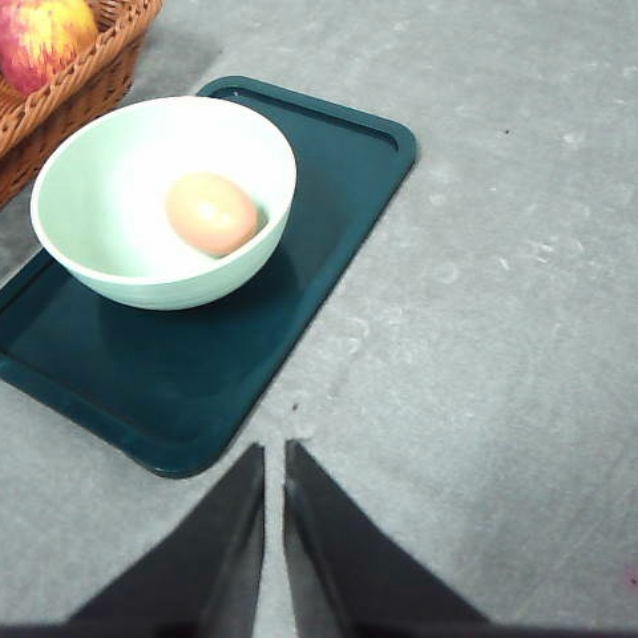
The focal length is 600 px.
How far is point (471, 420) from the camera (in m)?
0.288
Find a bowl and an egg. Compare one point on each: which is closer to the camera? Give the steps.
Bowl: pixel (122, 200), depth ≈ 35.0 cm
Egg: pixel (213, 214), depth ≈ 31.4 cm
Depths: 31.4 < 35.0
Closer: egg
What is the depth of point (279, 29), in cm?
48.1
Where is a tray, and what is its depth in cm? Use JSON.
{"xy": [343, 174], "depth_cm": 38.0}
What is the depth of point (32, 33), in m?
0.376
